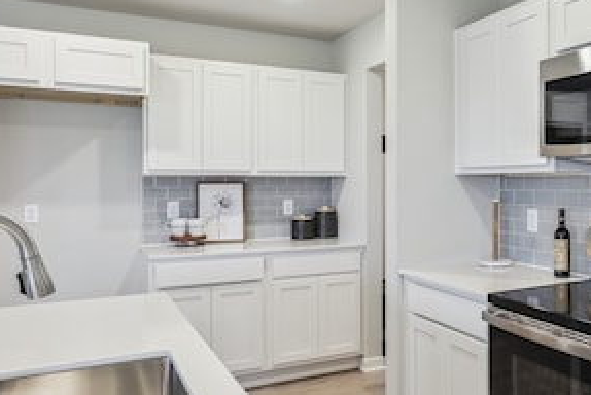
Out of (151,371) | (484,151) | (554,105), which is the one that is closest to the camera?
(151,371)

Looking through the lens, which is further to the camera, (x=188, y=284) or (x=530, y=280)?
(x=188, y=284)

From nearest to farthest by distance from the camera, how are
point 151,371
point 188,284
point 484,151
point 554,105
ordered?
point 151,371 → point 554,105 → point 484,151 → point 188,284

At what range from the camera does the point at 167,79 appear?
3970 millimetres

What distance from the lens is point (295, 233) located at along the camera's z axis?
4449 mm

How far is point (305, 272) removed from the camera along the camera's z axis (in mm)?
3996

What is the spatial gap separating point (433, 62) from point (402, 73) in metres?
0.20

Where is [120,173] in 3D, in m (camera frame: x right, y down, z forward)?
(-1.12, -0.16, 4.28)

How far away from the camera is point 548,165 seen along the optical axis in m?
2.31

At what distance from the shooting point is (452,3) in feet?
9.64

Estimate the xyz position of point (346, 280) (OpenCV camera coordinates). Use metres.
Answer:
(0.39, 0.58, 4.08)

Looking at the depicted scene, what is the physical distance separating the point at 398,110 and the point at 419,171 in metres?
0.33

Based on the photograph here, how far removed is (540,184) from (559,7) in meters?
0.93

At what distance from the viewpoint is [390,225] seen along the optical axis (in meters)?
2.94

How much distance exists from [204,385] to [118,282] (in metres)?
3.06

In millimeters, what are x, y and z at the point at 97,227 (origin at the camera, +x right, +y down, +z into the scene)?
(-1245, 193, 4233)

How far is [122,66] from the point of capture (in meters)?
3.76

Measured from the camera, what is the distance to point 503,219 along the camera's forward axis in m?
3.02

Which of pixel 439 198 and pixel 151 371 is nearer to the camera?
pixel 151 371

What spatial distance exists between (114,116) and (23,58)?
0.76 metres

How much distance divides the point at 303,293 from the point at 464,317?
5.75 feet

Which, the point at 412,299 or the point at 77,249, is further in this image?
the point at 77,249

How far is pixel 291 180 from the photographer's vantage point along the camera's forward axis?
460cm
